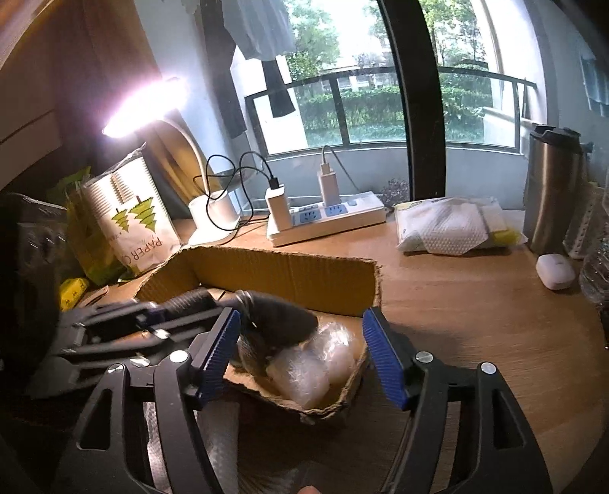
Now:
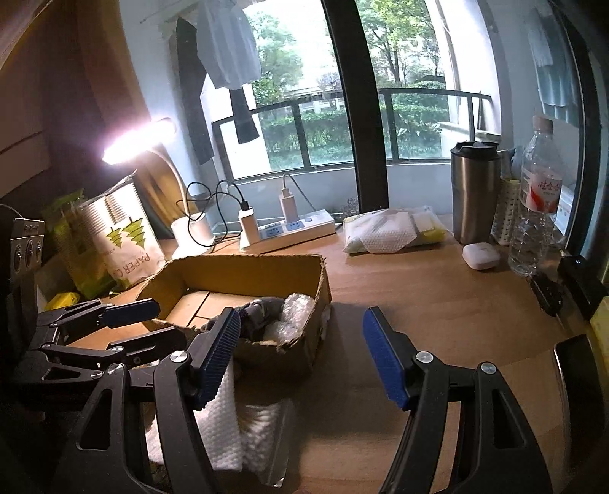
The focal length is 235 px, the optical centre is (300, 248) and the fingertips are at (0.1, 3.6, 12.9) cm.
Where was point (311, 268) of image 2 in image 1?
[361, 278]
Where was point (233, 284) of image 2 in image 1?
[255, 284]
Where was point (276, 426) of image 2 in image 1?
out of view
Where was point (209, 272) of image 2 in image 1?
[224, 267]
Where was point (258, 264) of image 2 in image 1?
[286, 264]
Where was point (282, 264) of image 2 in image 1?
[321, 267]
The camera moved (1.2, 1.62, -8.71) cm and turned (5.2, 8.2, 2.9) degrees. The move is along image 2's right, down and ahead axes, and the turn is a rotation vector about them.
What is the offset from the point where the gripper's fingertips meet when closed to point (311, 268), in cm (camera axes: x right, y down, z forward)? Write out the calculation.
In image 1: (361, 278)
Lens distortion: small
With the camera's turn undone = (361, 278) rotated by (-5.2, -8.2, -2.9) degrees = (329, 297)
Disparity in y = 297 - 268 = 29 px
Pixels from centre = 297 - 248 = 49 px
Depth = (focal length × move down - pixels from centre × move ahead) / disparity = (235 × 1.62 - 49 × (-8.71)) / 29 = (380.7 - (-426.79)) / 29 = 807.49 / 29 = 27.8 cm
Right of the camera = (x - centre x) × depth / focal length = (311 - 300) × 27.8 / 235 = 1.3 cm
Down from the camera = (y - centre y) × depth / focal length = (268 - 248) × 27.8 / 235 = 2.4 cm
Offset = (right, down, depth) - fingertips = (1.3, 2.4, 27.8) - (0.1, 3.6, 12.9) = (1.2, -1.2, 14.9) cm
Would the fingertips close on that exact spot? no
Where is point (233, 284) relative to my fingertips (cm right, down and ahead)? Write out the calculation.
In image 1: (255, 284)
Lens distortion: small
With the camera's turn undone = (255, 284) rotated by (-5.2, -8.2, -2.9) degrees = (220, 311)
Disparity in y = 311 - 284 = 27 px
Pixels from centre = 311 - 248 = 63 px
Depth = (focal length × move down - pixels from centre × move ahead) / disparity = (235 × 1.62 - 63 × (-8.71)) / 27 = (380.7 - (-548.73)) / 27 = 929.43 / 27 = 34.4 cm
Right of the camera ≈ -10.2 cm
Down from the camera ≈ 5.5 cm
Offset = (right, down, depth) - fingertips = (-10.2, 5.5, 34.4) - (0.1, 3.6, 12.9) = (-10.3, 1.9, 21.5) cm
Would the fingertips close on that exact spot? no
